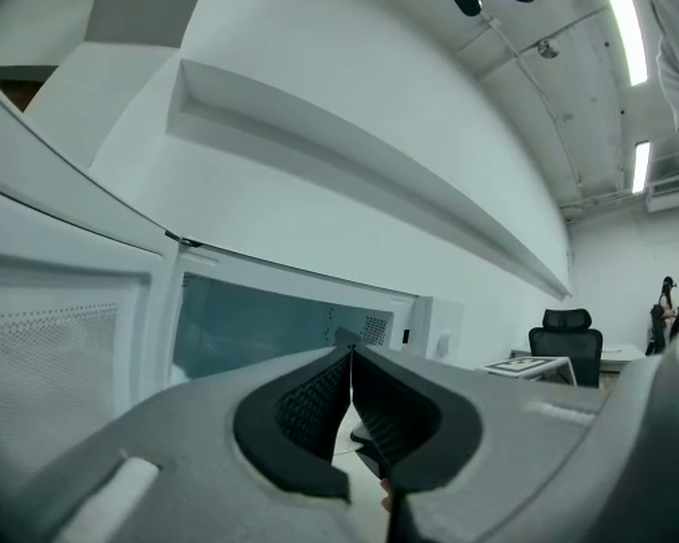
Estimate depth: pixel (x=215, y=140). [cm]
48.3 cm
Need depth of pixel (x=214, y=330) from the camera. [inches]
16.2 in
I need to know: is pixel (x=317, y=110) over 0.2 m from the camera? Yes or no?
yes
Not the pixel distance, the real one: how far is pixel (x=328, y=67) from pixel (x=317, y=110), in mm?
206 mm
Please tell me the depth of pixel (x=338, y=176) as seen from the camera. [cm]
65.3 cm
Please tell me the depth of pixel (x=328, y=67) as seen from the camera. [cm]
47.0 cm
